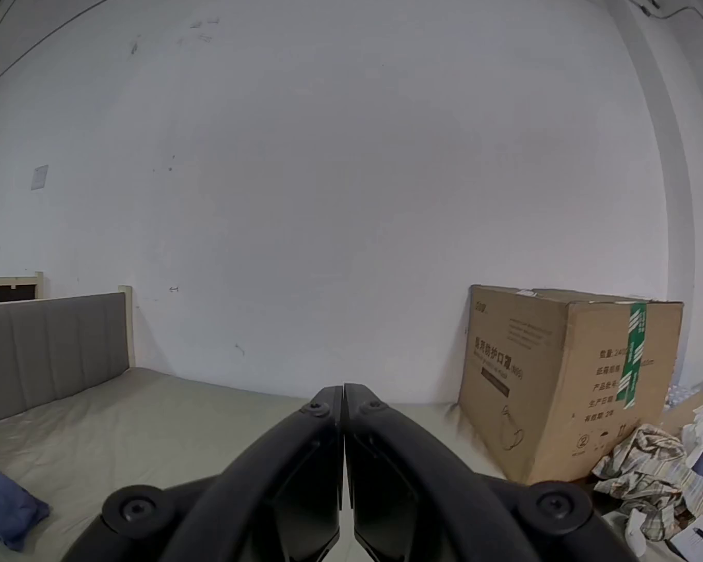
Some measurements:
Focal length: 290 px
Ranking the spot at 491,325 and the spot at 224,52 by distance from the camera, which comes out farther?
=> spot at 224,52
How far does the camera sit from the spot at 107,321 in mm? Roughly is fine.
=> 975
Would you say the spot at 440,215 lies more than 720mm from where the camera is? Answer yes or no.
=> Yes.
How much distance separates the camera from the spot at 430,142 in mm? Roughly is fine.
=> 1100
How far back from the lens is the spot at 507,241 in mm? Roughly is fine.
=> 1114
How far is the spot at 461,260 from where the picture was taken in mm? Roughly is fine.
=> 1126
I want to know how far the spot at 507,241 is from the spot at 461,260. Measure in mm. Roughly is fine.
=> 227
